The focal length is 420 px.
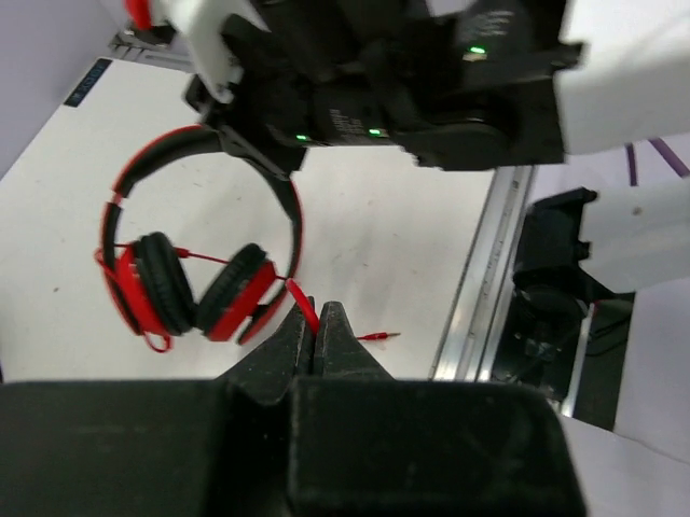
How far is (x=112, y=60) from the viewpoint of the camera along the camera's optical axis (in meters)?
0.73

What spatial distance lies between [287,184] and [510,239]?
271 mm

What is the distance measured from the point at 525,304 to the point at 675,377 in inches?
5.81

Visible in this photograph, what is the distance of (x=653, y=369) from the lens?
1.318ft

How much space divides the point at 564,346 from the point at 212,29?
405 mm

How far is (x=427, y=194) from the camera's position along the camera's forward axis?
51.3cm

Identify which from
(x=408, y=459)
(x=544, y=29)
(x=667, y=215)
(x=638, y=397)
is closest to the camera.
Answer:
(x=408, y=459)

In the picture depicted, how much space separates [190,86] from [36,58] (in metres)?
0.57

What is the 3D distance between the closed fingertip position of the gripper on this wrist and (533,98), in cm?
12.8

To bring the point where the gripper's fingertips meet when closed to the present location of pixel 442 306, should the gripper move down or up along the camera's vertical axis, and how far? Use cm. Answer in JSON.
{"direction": "down", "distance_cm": 3.1}

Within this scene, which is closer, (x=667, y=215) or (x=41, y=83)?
(x=667, y=215)

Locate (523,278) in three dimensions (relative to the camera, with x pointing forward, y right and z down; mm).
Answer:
(336, 149, 13)

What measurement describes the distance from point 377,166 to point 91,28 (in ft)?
1.90

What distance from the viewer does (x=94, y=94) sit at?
698 mm

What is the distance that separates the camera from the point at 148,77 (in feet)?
2.27

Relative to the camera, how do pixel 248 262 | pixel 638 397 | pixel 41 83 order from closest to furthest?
1. pixel 248 262
2. pixel 638 397
3. pixel 41 83

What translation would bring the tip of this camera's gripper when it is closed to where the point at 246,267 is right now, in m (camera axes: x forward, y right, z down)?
(0.192, -0.068, -0.013)

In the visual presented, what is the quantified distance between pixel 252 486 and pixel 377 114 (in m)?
0.21

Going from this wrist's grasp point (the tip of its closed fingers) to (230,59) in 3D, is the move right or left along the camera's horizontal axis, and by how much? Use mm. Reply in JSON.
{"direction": "left", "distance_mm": 63}

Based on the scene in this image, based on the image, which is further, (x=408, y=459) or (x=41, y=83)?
(x=41, y=83)

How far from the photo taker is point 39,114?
68.1 centimetres

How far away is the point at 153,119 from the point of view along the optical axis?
25.56 inches

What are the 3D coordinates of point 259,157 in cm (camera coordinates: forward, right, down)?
(31.0, -5.7, -7.7)

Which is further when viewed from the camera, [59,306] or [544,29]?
[59,306]

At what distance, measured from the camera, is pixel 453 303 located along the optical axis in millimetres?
456

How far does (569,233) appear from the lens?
307mm

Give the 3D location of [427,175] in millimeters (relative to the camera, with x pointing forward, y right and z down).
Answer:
(523, 112, -108)
